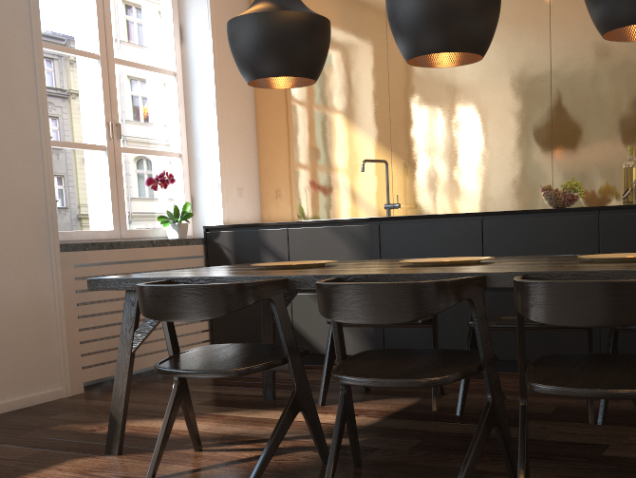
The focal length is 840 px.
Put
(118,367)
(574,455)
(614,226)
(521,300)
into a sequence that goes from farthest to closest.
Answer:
(614,226)
(118,367)
(574,455)
(521,300)

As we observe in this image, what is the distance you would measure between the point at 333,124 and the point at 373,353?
3281 mm

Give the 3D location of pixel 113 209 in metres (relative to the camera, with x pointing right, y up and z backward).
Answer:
(-1.23, 0.17, -5.22)

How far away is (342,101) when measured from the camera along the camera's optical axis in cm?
580

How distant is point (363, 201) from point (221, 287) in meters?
3.21

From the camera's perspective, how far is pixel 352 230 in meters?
5.00

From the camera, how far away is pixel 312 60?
10.9 ft

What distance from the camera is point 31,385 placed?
14.2 ft

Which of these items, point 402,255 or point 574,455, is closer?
point 574,455

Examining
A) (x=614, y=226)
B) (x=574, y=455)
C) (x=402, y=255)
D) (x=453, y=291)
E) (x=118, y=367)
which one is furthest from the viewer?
(x=402, y=255)

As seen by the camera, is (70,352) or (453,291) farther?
(70,352)

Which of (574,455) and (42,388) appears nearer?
(574,455)

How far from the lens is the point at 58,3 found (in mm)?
22027

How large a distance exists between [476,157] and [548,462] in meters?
2.86

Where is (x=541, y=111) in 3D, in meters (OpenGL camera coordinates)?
(1.35, 0.77, -5.11)

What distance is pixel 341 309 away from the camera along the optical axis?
2.38m

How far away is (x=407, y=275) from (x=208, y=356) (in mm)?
813

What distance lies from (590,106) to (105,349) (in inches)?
123

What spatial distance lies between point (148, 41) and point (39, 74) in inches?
1922

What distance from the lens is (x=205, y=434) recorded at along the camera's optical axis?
3.46 m

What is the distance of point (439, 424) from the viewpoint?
3416 millimetres

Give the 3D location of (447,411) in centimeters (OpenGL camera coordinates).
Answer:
(57, -76, -364)

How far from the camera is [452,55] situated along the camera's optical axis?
3.25m
